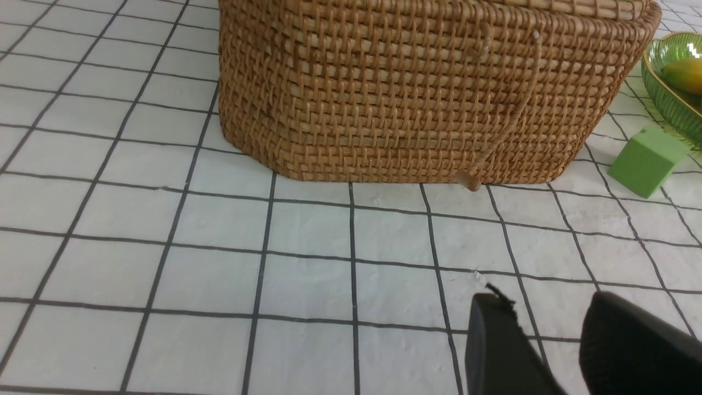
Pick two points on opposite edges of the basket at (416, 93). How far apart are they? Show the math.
Real span ≈ 24.9 cm
Opposite edges: (218, 95), (616, 95)
Span in pixels = 616 − 218 = 398 px
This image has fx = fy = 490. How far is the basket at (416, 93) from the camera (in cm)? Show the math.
Depth = focal length × real span ÷ span in pixels = 490 × 24.9 ÷ 398 = 30.7 cm
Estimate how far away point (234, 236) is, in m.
0.280
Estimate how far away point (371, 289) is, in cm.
26.9
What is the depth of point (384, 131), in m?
0.297
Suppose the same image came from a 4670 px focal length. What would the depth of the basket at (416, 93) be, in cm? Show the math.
Depth = focal length × real span ÷ span in pixels = 4670 × 24.9 ÷ 398 = 292.2 cm
